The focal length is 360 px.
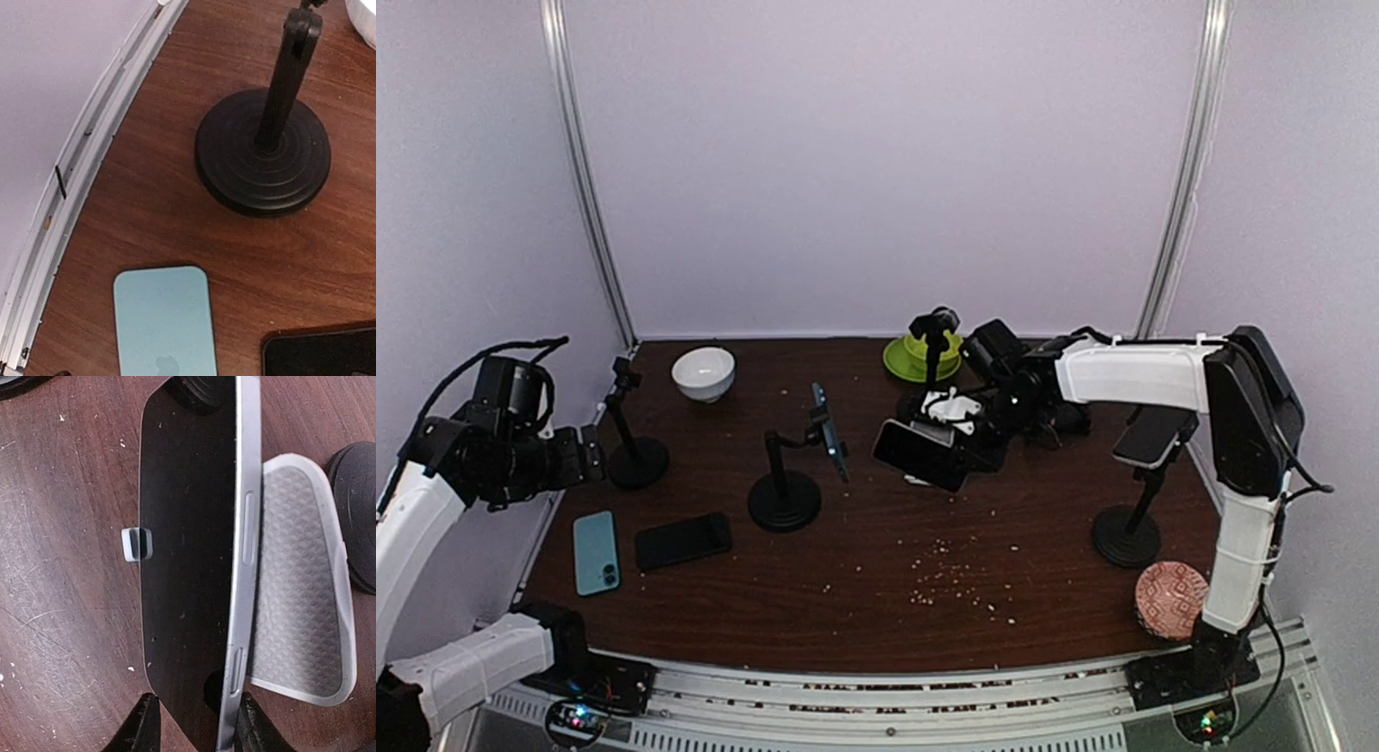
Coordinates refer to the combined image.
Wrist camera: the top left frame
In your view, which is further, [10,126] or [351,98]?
[351,98]

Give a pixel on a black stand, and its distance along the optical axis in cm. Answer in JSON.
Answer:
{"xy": [263, 150], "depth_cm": 27.9}

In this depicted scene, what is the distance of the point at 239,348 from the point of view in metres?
0.249

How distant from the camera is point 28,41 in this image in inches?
9.56

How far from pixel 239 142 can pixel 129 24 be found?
0.214 meters

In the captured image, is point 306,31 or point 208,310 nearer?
point 306,31

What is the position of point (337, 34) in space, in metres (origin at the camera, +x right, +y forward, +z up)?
(0.154, 0.341, 0.166)

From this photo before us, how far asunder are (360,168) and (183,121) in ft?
0.520

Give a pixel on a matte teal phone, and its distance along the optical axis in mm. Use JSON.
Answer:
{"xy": [165, 357], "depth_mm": 244}

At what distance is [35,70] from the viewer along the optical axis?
0.265 meters

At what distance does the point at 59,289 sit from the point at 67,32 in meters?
0.213

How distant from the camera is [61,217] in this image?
30.2cm

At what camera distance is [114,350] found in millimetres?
254

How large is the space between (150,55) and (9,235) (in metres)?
0.212

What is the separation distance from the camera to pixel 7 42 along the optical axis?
22.2 cm

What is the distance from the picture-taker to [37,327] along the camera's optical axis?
264mm

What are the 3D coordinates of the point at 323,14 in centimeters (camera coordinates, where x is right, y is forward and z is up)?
(14.3, 35.1, 19.3)

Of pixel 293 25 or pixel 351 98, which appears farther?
pixel 351 98

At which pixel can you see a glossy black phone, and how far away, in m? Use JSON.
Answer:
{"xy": [351, 371], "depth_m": 0.229}

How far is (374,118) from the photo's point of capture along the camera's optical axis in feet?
1.002
